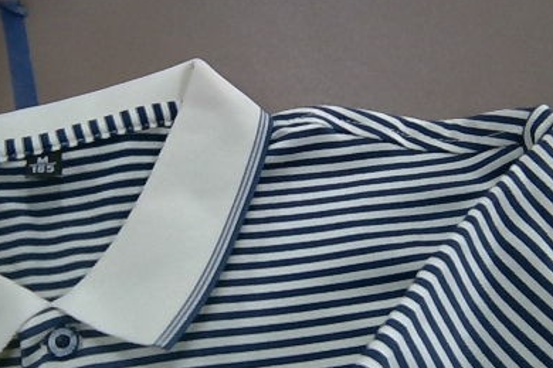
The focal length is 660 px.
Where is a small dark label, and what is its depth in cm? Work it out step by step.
Position in the image: (44, 164)
Opposite edges: (26, 164), (61, 164)
Apparent span = 61 - 26 = 35 px
True span: about 1.4 cm
Distance from the camera = focal length * true span / apparent span = 660 * 1.4 / 35 = 26.4 cm
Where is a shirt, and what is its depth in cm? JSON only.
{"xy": [148, 309], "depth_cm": 23.6}
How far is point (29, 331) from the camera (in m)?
0.23
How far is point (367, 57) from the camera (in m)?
0.30
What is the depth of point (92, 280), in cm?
24.5
